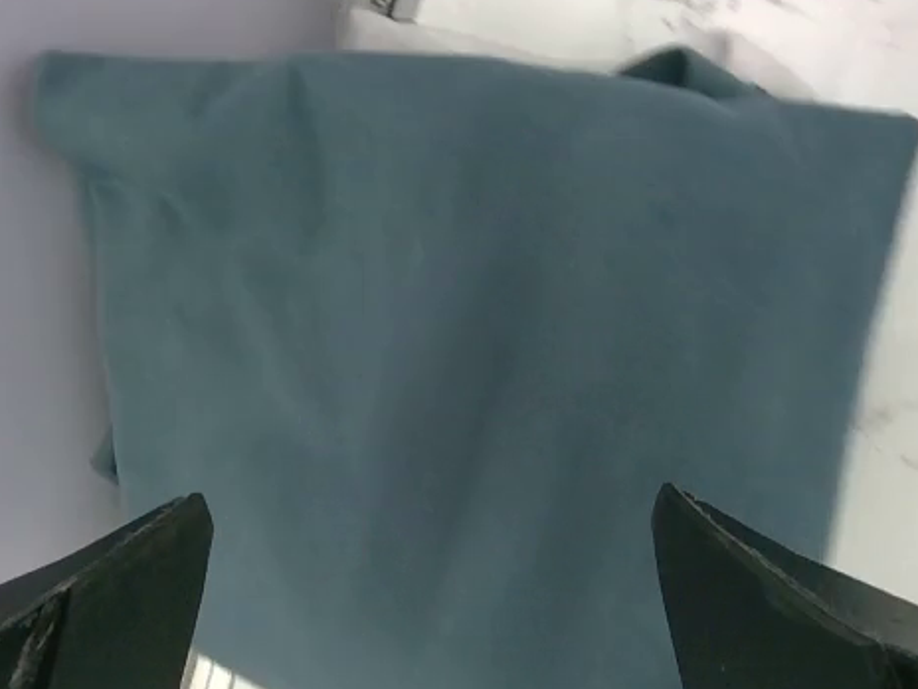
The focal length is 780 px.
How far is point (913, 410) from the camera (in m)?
0.23
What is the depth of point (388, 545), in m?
0.22
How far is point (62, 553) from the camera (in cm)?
27.7
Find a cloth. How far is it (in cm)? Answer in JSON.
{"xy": [436, 305], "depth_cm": 21.9}
